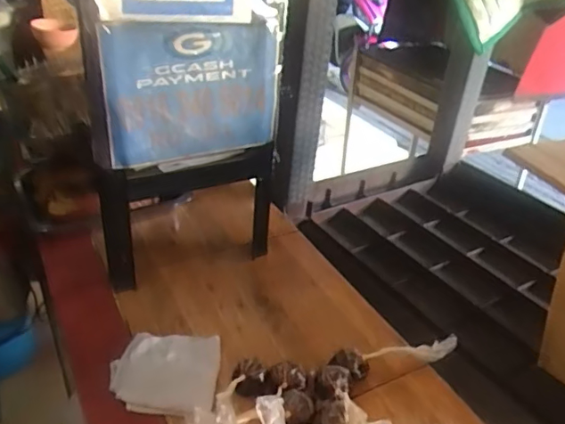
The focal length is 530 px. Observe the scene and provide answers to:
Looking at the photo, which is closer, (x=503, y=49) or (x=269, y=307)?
(x=269, y=307)

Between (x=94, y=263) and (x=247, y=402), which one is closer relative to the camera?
(x=247, y=402)

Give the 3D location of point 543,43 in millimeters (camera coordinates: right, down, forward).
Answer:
(750, -487, 1534)

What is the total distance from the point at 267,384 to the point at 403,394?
202mm

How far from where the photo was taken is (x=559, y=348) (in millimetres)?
878

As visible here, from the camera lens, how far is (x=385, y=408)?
77.2 cm

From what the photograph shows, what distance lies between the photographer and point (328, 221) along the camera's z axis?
48.31 inches

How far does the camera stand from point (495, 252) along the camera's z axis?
1243 millimetres

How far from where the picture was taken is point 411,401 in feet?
2.579

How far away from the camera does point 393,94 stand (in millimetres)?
1841

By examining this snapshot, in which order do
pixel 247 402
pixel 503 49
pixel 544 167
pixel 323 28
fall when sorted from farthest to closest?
pixel 503 49 → pixel 323 28 → pixel 544 167 → pixel 247 402

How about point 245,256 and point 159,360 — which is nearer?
point 159,360

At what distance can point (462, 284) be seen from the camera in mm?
1108

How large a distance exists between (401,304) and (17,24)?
114.7 cm

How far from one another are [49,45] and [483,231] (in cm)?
118.2

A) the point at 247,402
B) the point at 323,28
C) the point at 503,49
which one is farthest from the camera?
the point at 503,49

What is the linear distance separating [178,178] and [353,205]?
1.937 ft

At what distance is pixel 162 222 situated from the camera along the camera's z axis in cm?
114.3

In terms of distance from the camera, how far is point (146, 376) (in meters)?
0.765

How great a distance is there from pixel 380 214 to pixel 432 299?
0.975 feet

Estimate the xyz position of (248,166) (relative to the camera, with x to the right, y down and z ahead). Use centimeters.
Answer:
(-5.9, -7.9, 90.5)

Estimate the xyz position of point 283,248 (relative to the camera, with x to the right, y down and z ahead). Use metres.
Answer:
(0.002, 0.070, 1.010)

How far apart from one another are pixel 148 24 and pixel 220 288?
1.494 ft
